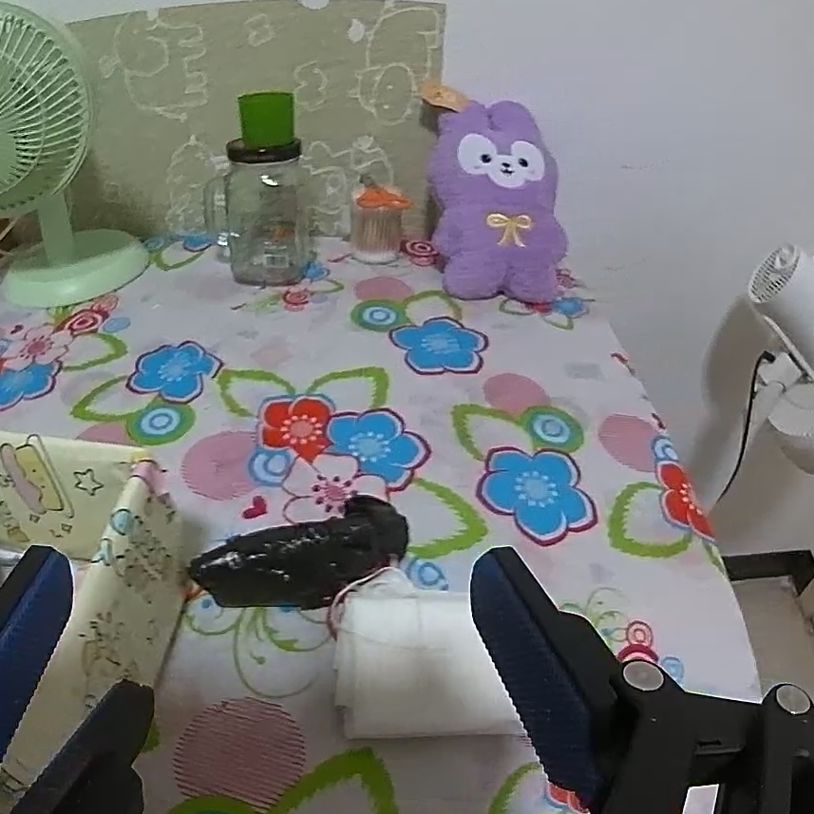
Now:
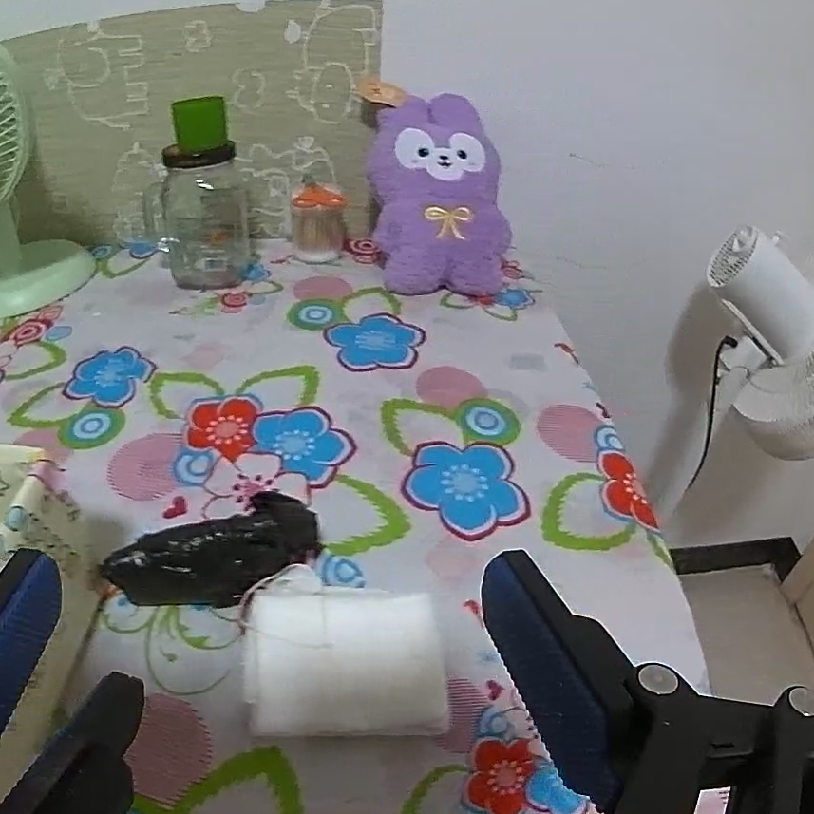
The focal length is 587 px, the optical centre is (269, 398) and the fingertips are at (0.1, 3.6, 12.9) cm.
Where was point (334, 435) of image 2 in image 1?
[408, 438]
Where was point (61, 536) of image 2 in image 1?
[160, 538]
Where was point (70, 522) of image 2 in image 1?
[168, 524]
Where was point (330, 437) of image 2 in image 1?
[404, 440]
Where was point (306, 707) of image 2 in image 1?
[398, 708]
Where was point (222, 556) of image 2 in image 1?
[319, 558]
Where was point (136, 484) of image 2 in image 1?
[212, 483]
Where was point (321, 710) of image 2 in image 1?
[413, 712]
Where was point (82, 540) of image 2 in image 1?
[176, 542]
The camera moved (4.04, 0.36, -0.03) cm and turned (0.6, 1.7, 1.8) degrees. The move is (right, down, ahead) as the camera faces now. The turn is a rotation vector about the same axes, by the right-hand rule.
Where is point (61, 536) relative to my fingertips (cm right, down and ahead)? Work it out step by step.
Match in image 1: (160, 538)
Lens distortion: too large to triangulate
Estimated depth ≈ 24.8 cm
Right of the camera ≈ -9.4 cm
Down from the camera ≈ 6.2 cm
From the fingertips = (right, down, depth) - fingertips = (-9.4, 6.2, 24.8) - (0.1, 3.6, 12.9) = (-9.5, 2.6, 11.9) cm
Would closing now pinch that exact spot? no
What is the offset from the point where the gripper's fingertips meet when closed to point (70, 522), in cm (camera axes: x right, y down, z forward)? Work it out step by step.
Match in image 1: (168, 524)
Lens distortion: too large to triangulate
Estimated depth ≈ 25.7 cm
Right of the camera ≈ -9.2 cm
Down from the camera ≈ 5.8 cm
From the fingertips = (right, down, depth) - fingertips = (-9.2, 5.8, 25.7) - (0.1, 3.6, 12.9) = (-9.3, 2.2, 12.8) cm
Would closing now pinch that exact spot? no
